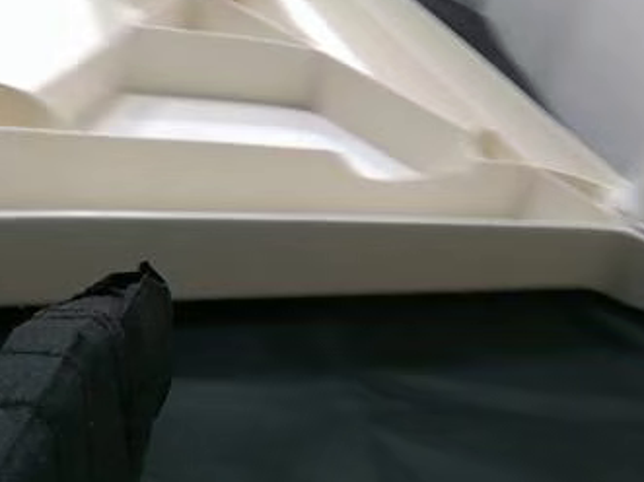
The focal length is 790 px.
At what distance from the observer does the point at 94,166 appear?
0.270 m

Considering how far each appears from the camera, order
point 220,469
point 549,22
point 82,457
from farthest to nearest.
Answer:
point 549,22, point 220,469, point 82,457

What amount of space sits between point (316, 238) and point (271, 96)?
16.2cm

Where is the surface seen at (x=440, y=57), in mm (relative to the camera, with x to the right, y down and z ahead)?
(72, -112, 483)

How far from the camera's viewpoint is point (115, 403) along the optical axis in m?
0.087

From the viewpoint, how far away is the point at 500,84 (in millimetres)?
457

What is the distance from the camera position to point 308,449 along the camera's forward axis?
233mm

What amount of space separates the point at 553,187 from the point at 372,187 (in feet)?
0.303

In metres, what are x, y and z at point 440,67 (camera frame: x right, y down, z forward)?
(0.071, -0.104, 0.472)

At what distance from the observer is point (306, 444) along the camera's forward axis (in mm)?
234

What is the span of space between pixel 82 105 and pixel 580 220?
0.219 m

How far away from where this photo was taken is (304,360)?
0.264m

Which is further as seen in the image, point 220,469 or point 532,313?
point 532,313

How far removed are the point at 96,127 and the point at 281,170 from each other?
9.1cm

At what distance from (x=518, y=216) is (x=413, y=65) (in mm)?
147

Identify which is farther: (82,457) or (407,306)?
(407,306)

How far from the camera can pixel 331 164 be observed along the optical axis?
313 mm

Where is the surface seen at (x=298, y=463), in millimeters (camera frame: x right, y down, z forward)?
(-7, 63, 227)

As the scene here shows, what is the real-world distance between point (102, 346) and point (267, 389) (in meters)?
0.170

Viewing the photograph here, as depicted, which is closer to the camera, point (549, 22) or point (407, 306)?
point (407, 306)

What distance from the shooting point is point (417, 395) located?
26.6cm

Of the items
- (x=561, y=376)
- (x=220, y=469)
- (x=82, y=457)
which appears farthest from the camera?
(x=561, y=376)

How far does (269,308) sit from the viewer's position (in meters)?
0.284
